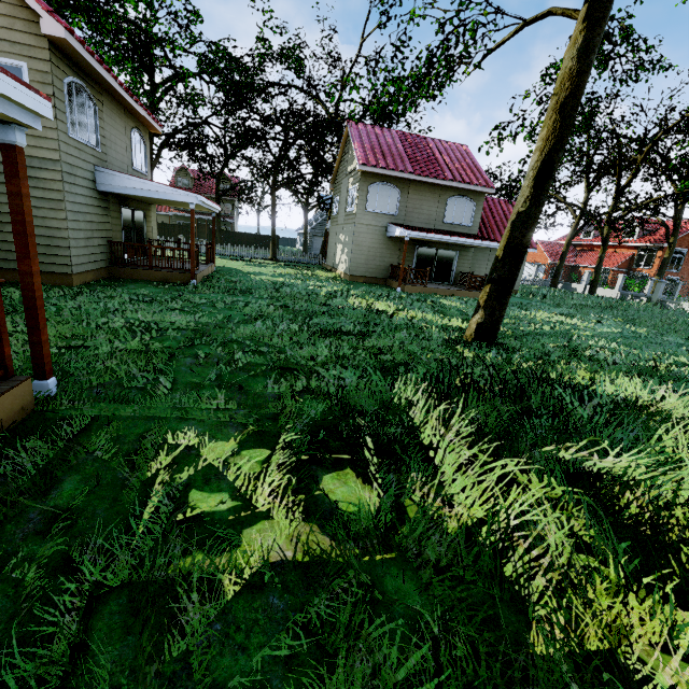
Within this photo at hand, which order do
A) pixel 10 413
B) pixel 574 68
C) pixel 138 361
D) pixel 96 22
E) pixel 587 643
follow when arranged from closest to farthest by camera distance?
pixel 587 643 → pixel 10 413 → pixel 138 361 → pixel 574 68 → pixel 96 22

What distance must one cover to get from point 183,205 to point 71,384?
39.6 ft

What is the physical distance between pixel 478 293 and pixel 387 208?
7274 mm

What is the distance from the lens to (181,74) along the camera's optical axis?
2023cm

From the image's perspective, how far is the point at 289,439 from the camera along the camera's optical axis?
355 centimetres

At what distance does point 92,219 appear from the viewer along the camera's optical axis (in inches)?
435

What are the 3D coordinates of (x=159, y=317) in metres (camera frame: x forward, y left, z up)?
(7.77, 4.17, 0.62)

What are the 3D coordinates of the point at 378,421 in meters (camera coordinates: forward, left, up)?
(4.09, -0.40, -0.91)

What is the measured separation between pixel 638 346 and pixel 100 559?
568 inches

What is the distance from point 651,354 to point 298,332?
395 inches

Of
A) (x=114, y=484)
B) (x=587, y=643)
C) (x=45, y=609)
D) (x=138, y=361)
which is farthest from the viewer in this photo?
(x=138, y=361)

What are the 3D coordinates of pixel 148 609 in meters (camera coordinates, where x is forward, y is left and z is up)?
(1.96, 1.12, -1.51)

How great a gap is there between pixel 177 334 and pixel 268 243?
41.1 m

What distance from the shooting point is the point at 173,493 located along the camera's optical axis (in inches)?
113

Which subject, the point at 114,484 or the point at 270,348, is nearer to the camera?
the point at 114,484

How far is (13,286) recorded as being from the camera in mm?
9234

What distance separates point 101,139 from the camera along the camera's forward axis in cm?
1145

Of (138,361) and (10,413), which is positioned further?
(138,361)

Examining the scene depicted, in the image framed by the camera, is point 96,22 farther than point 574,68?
Yes

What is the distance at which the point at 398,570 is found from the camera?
2420 mm

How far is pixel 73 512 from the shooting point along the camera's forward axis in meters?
2.56

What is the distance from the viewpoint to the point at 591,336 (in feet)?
40.4

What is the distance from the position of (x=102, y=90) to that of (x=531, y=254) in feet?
170
